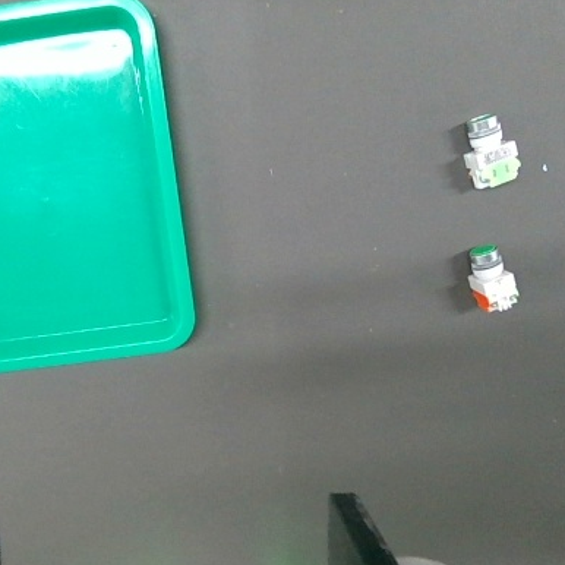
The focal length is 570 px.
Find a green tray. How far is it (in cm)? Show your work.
Pixel: (28, 180)
Edges: (1, 6), (53, 364)
Apparent span = sqrt((53 - 1)**2 + (364 - 6)**2) = 362 px
Real span ~ 33.3 cm
Depth = focal length * real span / apparent span = 570 * 33.3 / 362 = 52.4 cm
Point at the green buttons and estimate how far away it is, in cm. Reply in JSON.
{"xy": [489, 155], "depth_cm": 51.8}
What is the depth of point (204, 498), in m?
0.66
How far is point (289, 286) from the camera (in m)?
0.58
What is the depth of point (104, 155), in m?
0.54
